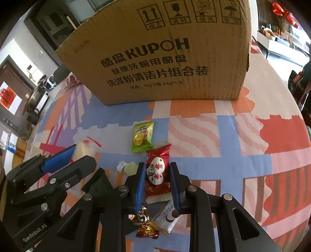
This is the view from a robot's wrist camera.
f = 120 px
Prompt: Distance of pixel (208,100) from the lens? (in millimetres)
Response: The z-distance from the camera to pixel (208,100) is 151 millimetres.

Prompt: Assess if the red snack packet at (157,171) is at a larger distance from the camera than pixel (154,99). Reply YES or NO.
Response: NO

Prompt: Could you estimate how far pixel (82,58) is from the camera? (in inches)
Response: The estimated depth of pixel (82,58) from the camera is 4.2 inches.

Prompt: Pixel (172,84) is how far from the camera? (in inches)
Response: The camera is separated from pixel (172,84) by 5.5 inches.

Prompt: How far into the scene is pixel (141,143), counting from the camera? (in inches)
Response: The depth of pixel (141,143) is 5.6 inches.

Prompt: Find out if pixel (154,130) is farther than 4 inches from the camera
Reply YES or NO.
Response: YES

